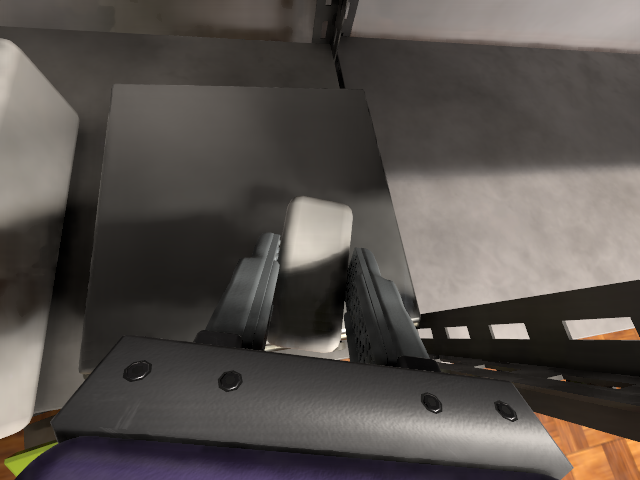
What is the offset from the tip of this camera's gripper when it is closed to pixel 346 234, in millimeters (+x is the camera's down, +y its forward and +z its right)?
(-16, 2, 19)

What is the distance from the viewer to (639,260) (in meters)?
0.449

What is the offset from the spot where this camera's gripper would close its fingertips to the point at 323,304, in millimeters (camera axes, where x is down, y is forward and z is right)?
(20, -14, 6)

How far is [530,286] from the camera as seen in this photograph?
0.401m

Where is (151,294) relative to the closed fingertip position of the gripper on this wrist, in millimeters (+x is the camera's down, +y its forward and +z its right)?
(26, 39, -114)

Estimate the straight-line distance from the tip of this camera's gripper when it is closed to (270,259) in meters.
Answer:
0.038

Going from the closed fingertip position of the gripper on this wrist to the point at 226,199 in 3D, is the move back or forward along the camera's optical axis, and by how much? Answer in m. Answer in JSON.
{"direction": "forward", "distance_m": 0.072}

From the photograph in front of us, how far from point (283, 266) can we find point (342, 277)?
0.032m

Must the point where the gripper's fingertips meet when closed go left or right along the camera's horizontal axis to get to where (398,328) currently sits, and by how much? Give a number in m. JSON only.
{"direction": "right", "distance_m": 0.031}

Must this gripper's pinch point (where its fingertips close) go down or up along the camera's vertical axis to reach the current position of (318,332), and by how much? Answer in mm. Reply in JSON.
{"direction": "down", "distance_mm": 33}

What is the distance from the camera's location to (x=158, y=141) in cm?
23.2

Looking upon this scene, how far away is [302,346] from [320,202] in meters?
0.078

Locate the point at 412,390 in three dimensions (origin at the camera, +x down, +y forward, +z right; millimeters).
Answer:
(34, 62, 21)

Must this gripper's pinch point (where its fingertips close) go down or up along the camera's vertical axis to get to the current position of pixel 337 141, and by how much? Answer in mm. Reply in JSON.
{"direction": "up", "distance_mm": 106}

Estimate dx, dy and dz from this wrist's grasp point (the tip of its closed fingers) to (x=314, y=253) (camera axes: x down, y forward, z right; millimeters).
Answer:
(-5, -6, 1)

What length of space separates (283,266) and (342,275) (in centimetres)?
3.2

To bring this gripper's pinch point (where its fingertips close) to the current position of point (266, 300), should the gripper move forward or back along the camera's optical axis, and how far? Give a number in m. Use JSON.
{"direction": "back", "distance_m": 0.057}

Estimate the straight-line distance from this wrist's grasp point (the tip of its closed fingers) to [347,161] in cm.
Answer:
13.7

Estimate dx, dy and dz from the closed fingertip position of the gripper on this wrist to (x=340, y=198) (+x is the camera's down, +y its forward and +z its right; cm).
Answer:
(-4.9, 8.9, 2.2)

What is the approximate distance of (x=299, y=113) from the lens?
0.871 ft
